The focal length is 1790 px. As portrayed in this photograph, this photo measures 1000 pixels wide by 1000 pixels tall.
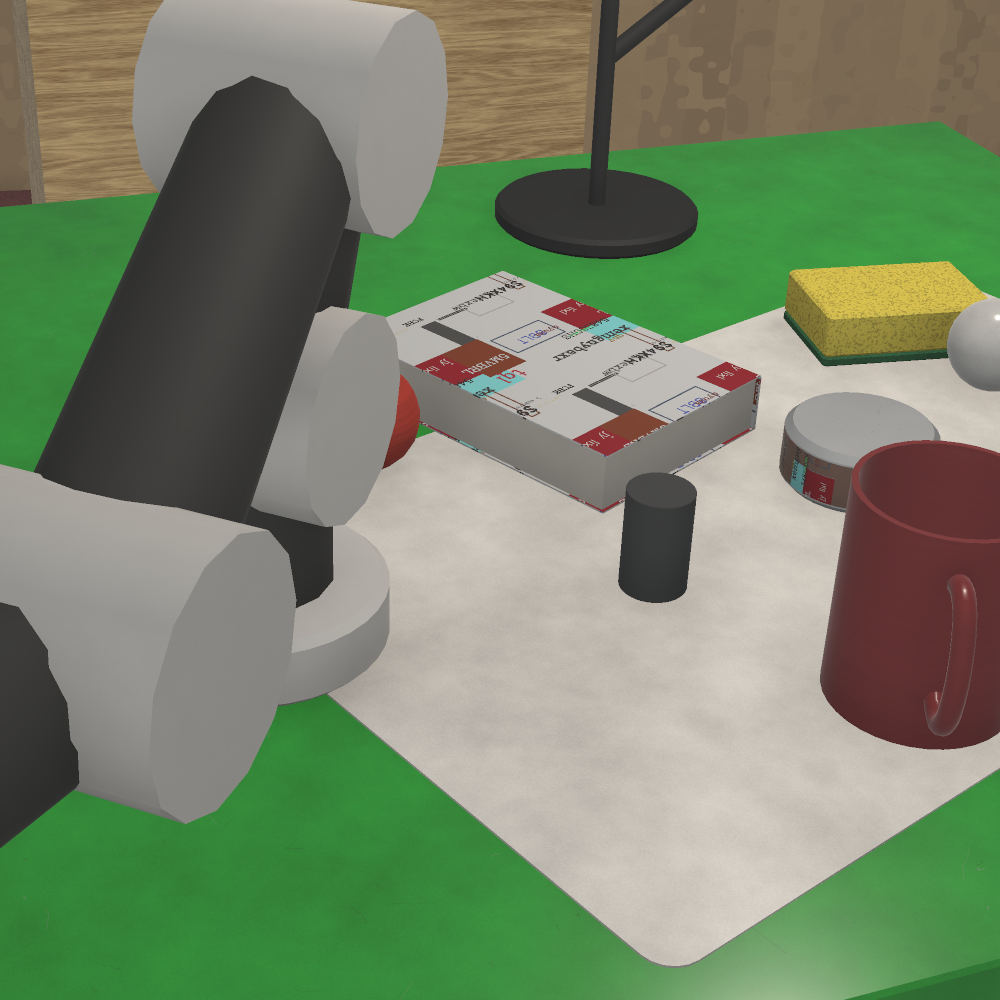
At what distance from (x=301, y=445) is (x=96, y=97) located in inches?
77.84

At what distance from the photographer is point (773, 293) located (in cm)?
121.8

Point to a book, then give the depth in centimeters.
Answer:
(567, 388), 100.5 centimeters

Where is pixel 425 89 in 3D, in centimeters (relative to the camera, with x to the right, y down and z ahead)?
(-3.2, -17.5, 76.5)

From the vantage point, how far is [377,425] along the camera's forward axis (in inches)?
31.36

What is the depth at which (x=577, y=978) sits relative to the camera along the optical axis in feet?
2.195

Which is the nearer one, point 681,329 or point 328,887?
point 328,887

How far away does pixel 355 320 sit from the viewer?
75.0 cm

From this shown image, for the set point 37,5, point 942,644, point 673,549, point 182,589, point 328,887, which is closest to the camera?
point 182,589

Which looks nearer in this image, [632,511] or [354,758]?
[354,758]

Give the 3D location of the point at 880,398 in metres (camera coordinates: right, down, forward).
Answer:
(0.215, -0.057, 1.009)

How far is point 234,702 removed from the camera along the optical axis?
572mm

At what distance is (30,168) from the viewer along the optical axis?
276.1 centimetres

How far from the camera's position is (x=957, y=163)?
4.778 ft

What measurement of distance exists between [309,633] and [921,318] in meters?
0.507

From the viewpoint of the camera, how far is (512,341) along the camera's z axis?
105.4cm

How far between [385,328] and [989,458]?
27.8cm

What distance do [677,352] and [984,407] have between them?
19.4 cm

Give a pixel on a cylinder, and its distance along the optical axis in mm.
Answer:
[657, 537], 866 mm
